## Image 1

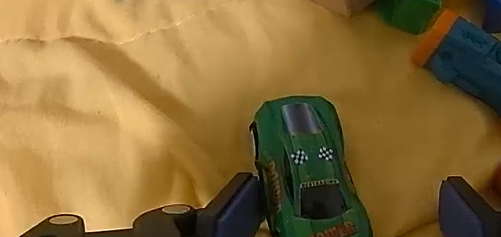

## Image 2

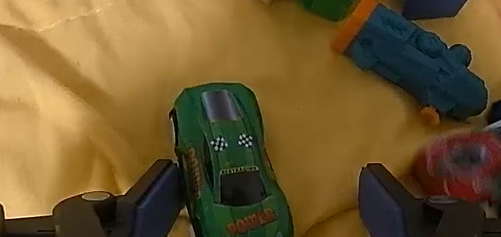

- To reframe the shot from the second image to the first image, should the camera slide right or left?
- left
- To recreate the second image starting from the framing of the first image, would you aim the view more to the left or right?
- right
